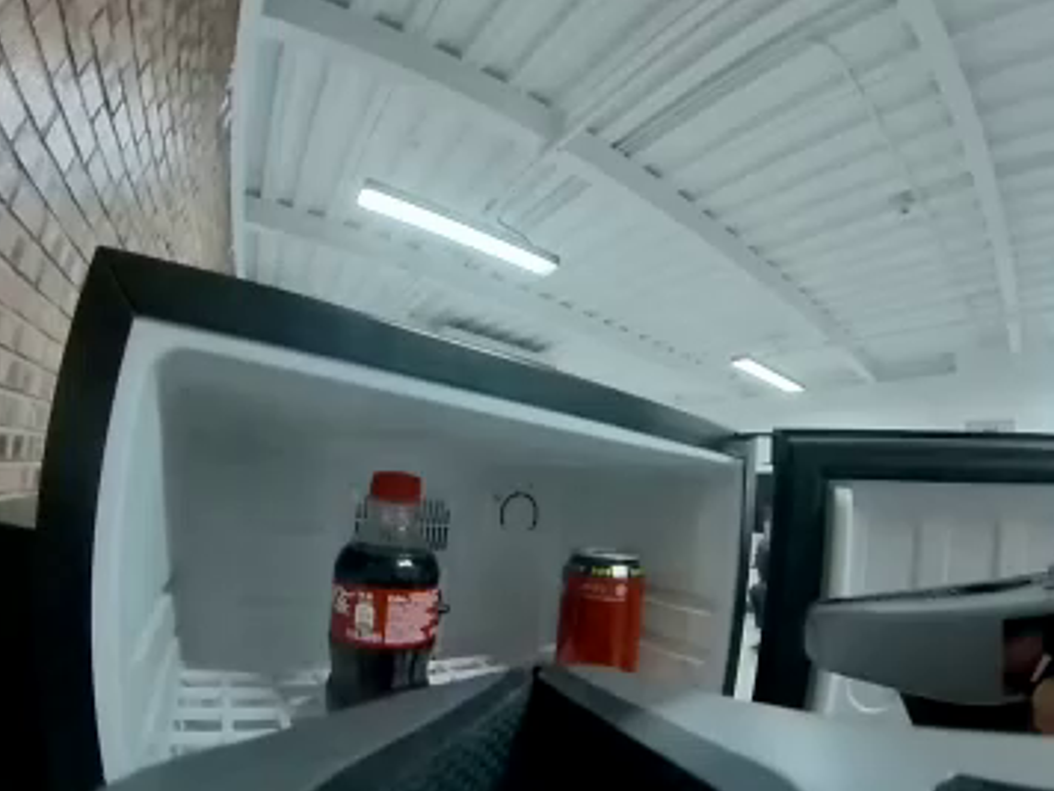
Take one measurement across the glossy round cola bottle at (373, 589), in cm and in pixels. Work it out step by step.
Real size ≈ 5.7 cm
Endpoints: (334, 588), (440, 592)
Size in the image = sqrt((440 - 334)^2 + (592 - 588)^2) = 106 px
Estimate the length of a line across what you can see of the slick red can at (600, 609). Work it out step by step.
Real size ≈ 6.1 cm
Endpoints: (562, 606), (641, 614)
Size in the image = sqrt((641 - 562)^2 + (614 - 606)^2) = 79 px
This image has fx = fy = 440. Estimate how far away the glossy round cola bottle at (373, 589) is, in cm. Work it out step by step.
Distance from the camera = focal length * real size / size in the image = 440 * 5.7 / 106 = 23.7 cm
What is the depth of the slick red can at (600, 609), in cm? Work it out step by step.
Distance from the camera = focal length * real size / size in the image = 440 * 6.1 / 79 = 34.0 cm
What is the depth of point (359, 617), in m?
0.215
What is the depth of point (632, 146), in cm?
184.0
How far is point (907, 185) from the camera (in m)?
1.617
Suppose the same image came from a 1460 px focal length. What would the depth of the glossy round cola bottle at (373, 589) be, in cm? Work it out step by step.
Distance from the camera = focal length * real size / size in the image = 1460 * 5.7 / 106 = 78.5 cm
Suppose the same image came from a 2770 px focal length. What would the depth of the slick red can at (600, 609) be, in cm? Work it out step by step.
Distance from the camera = focal length * real size / size in the image = 2770 * 6.1 / 79 = 213.9 cm
